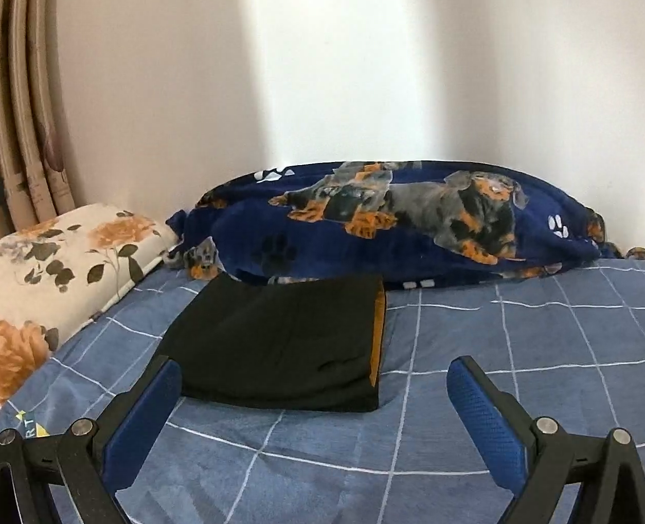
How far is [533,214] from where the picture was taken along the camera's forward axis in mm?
430

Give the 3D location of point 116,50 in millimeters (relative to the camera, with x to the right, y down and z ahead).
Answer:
(-556, -584, 579)

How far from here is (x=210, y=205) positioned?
2.213ft

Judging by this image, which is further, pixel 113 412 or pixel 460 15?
pixel 460 15

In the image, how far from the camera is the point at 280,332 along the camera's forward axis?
38.6 centimetres

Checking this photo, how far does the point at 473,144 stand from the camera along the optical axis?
52.5cm

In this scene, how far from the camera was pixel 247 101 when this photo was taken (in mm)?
595

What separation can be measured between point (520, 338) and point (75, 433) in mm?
424

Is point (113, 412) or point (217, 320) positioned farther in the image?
point (217, 320)

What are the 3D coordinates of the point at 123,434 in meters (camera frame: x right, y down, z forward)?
(-0.052, 0.046, 0.062)

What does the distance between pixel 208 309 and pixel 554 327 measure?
497mm

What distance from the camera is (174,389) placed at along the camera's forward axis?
3.78 inches

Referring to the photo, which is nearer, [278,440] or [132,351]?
[278,440]

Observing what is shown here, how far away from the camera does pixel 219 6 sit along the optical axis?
495 millimetres

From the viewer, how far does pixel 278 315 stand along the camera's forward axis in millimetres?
413

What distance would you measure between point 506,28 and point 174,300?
2.640 ft

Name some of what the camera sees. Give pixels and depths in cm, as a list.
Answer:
- folded pants [281,344]: 36.5 cm
- white floral pillow [44,272]: 47.8 cm
- navy dog-print blanket [399,221]: 45.6 cm

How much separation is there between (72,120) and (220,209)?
69.7 centimetres
